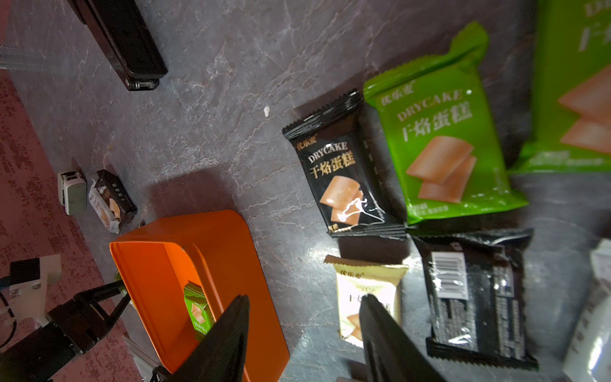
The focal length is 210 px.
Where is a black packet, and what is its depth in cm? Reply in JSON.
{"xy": [325, 138], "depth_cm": 13.0}
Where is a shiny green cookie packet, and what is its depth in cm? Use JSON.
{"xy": [427, 97], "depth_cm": 10.1}
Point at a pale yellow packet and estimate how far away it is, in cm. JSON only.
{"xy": [363, 277], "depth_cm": 14.7}
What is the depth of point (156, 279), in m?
0.300
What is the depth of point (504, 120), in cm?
10.1
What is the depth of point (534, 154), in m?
0.088
